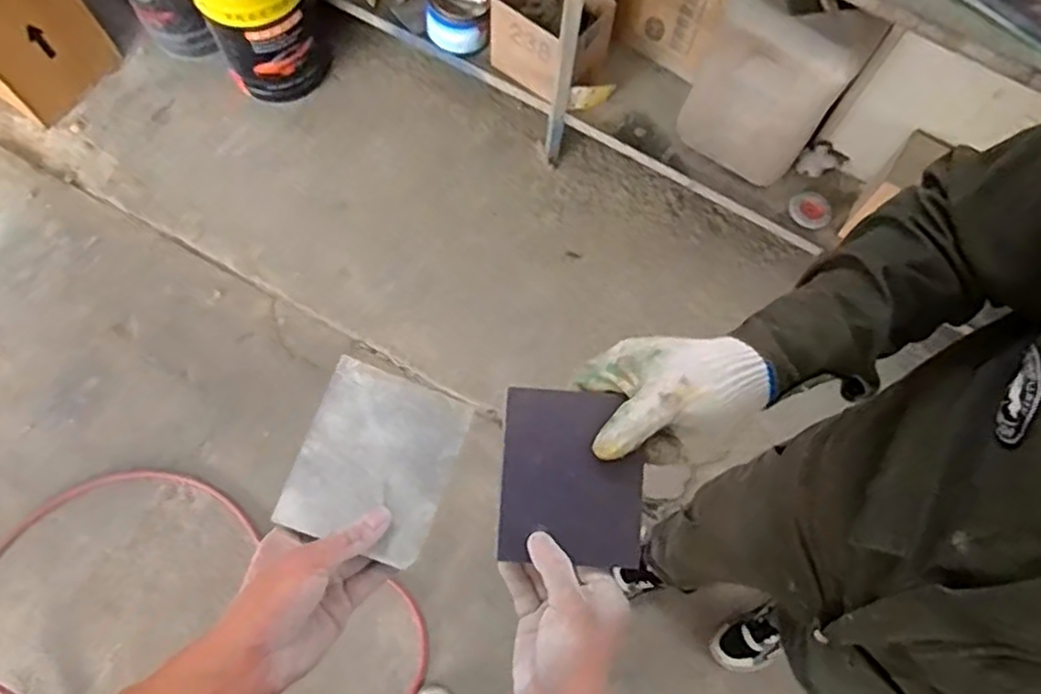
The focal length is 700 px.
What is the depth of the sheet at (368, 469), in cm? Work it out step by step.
Edges: (382, 370), (313, 538)
Actual span: about 12.2 cm
Apparent span = sqrt((382 - 313)^2 + (538 - 370)^2) = 182 px
Distance from the camera = focal length * actual span / apparent span = 700 * 12.2 / 182 = 46.9 cm
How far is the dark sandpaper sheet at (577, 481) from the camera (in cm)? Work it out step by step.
Edges: (575, 390), (575, 566)
Actual span: about 12.0 cm
Apparent span = 566 - 390 = 176 px
Distance from the camera = focal length * actual span / apparent span = 700 * 12.0 / 176 = 47.7 cm
